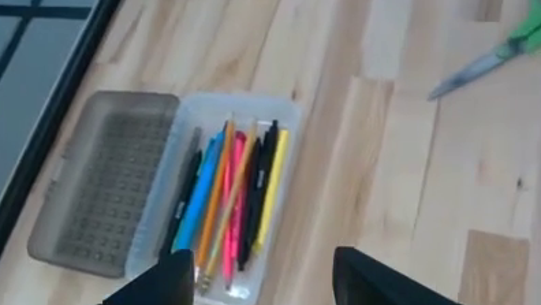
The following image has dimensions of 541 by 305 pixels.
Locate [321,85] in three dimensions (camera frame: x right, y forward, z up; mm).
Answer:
(55, 503, 72)

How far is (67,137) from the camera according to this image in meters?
0.551

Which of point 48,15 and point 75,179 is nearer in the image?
point 75,179

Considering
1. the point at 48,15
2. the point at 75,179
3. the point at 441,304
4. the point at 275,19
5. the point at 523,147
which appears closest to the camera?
the point at 441,304

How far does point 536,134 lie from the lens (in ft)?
1.397

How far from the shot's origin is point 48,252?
18.52 inches

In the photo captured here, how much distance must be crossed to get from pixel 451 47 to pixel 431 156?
128mm

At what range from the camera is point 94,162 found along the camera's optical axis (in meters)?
0.520

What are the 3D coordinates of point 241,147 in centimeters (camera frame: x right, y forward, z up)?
(-3.2, 47.1, 0.5)

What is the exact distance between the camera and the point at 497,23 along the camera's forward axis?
48.8 centimetres

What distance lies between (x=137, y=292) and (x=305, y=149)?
401mm

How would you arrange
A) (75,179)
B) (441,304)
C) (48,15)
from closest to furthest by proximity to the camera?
(441,304), (75,179), (48,15)

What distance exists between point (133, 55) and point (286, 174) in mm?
290

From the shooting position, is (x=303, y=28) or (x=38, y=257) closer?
(x=38, y=257)

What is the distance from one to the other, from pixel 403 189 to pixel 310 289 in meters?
0.128

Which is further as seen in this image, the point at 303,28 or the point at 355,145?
the point at 303,28

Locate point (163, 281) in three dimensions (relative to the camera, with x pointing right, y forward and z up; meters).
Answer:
(-0.021, 0.082, -0.025)

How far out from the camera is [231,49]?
1.832 feet

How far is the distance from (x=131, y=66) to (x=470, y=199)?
1.418ft

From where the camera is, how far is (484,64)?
1.536 feet

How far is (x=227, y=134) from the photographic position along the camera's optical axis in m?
0.476

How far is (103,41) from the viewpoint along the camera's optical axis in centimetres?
62.2

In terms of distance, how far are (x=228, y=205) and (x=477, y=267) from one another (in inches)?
8.97
